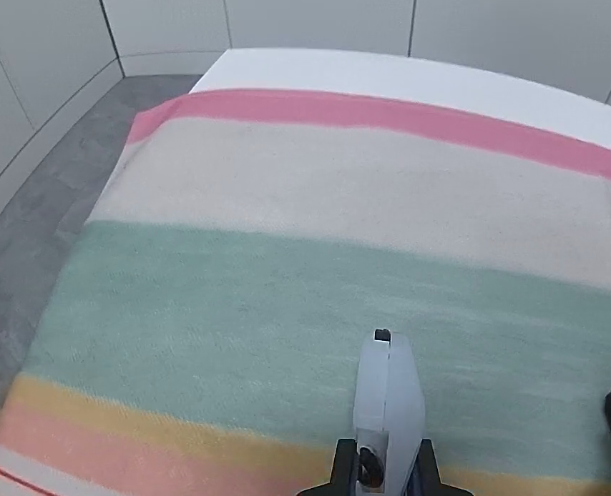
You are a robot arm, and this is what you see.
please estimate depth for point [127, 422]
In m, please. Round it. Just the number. 0.14
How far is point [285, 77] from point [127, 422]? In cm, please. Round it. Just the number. 22
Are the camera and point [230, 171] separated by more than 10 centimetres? yes
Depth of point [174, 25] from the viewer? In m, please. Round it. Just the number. 1.09
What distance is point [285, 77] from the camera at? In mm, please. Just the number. 275
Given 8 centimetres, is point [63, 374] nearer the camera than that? no
